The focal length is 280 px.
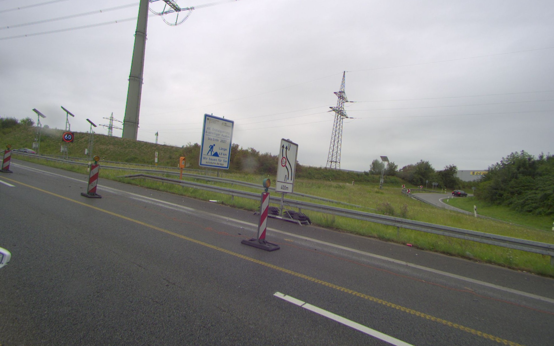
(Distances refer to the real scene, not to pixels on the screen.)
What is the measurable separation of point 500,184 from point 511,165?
394 inches

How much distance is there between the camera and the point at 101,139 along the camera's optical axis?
212ft

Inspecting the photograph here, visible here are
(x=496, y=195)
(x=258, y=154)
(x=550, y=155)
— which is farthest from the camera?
(x=258, y=154)

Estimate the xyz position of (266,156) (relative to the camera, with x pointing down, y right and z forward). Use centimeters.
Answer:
(-535, -278, 6589)

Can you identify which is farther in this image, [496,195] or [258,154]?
[258,154]

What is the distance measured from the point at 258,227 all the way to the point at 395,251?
397 centimetres

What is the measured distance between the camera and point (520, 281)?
6292 mm

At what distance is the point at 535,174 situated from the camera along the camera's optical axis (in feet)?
121

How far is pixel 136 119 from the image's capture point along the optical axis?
258ft

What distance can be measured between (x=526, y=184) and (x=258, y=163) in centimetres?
4711

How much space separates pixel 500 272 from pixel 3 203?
12501 mm

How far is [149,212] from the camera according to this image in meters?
8.76

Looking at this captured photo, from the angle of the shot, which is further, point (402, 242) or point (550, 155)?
point (550, 155)

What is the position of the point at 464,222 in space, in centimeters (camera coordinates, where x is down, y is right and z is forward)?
(212, 970, 1486)

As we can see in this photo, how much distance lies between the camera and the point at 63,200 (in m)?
8.85

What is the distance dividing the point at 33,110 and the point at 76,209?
4262 cm

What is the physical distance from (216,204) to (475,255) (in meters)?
10.2

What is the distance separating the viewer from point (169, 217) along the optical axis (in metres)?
8.36

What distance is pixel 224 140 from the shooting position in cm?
2485

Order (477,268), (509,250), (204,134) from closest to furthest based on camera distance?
(477,268)
(509,250)
(204,134)

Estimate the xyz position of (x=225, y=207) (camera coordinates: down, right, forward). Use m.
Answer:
(1.16, -2.36, 12.67)

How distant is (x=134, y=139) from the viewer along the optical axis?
66.1 m

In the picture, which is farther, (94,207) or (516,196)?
(516,196)
